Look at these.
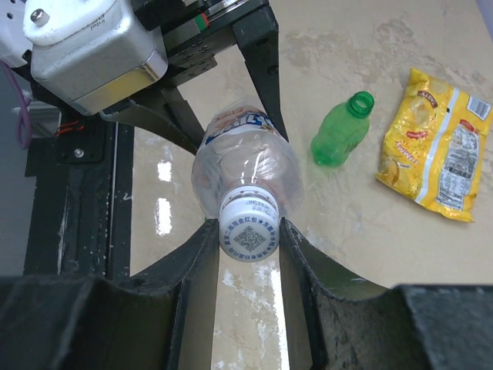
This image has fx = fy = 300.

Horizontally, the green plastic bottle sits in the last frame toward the right.
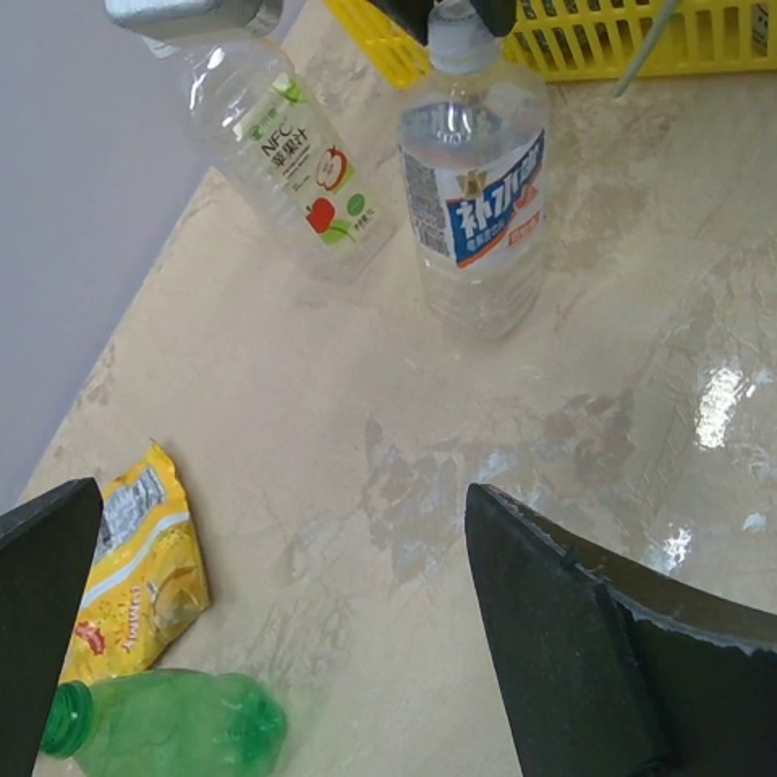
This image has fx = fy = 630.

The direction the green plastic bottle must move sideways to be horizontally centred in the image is right.
